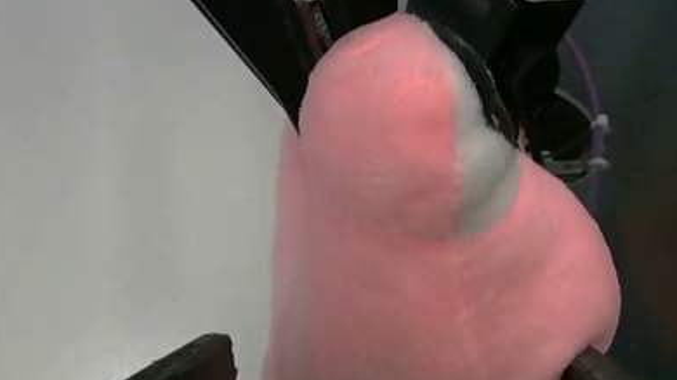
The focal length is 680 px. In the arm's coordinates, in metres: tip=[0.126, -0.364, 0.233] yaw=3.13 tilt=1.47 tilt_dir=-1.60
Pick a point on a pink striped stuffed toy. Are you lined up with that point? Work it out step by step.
Pink striped stuffed toy: at (445, 278)
Spot straight below the gripper: (386, 344)
Error right in the image ~ 0.005 m
Error up in the image ~ -0.010 m (measured parallel to the ground, though from here the point appears above the landing spot)
Image right, in the arm's axes = (cos(yaw), sin(yaw)) = (cos(3.13), sin(3.13)) = (-1.000, 0.012)
Image up, in the arm's axes = (-sin(yaw), cos(yaw)) = (-0.012, -1.000)
Move = error right * image right + error up * image up = 0.005 * (-1.000, 0.012) + (-0.010) * (-0.012, -1.000) = (-0.005, 0.010) m
Goal = tip + move = (0.126, -0.364) + (-0.005, 0.010) = (0.121, -0.354) m
Distance to move = sqrt((-0.005)**2 + 0.010**2) = 0.011 m
Lined up (within 0.02 m)? 0.011 < 0.02, so yes
